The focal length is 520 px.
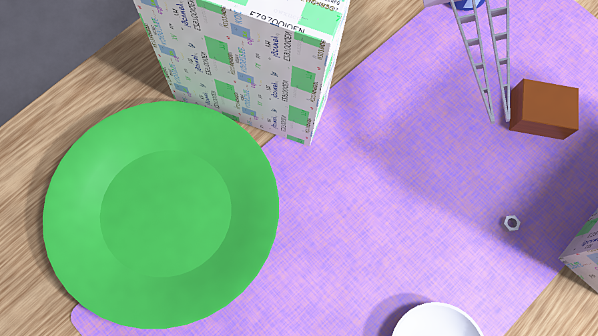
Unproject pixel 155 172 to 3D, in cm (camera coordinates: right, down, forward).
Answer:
(-15.6, 0.5, 56.1)

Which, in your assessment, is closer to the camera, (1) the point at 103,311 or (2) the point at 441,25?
(1) the point at 103,311

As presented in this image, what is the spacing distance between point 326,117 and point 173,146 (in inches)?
6.90

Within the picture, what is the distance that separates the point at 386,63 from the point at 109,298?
40.3cm

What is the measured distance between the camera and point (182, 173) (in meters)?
0.563

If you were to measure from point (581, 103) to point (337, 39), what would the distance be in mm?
360

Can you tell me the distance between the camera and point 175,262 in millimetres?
534

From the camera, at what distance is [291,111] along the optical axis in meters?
0.509

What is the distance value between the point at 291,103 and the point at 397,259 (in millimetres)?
202

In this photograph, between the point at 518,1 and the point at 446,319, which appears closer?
the point at 446,319

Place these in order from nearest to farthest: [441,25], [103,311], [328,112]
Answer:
[103,311] < [328,112] < [441,25]

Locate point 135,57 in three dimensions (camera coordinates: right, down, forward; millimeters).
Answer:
(-192, -130, 609)

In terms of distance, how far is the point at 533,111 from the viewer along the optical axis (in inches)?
22.59

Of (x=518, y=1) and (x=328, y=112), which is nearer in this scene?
(x=328, y=112)

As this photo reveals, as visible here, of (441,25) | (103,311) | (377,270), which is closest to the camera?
(103,311)

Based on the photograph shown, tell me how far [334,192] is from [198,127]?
0.166m

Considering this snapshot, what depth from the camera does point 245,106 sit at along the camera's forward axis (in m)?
0.538

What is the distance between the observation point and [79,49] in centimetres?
137.2

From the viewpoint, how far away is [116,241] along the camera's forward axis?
0.537 meters

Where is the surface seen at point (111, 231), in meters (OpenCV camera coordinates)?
(-0.196, 0.067, 0.540)

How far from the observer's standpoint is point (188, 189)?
557 millimetres

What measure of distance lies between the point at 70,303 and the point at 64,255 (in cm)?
5.0

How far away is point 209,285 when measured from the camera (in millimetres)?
520
